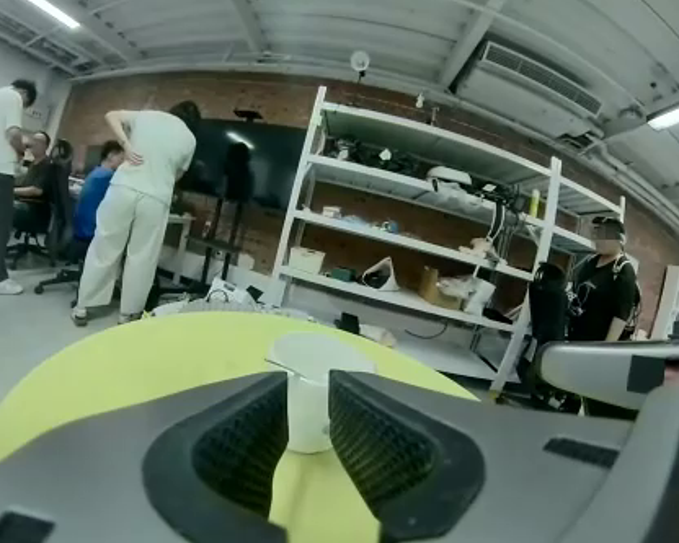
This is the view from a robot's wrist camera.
[INFO] larger camera distance the spot at pixel (423, 72) or the spot at pixel (128, 209): The spot at pixel (423, 72)
[INFO] measured depth of the spot at pixel (532, 175): 1.95 m
[INFO] spatial distance the spot at pixel (532, 175) to the spot at pixel (441, 36): 1.62 m
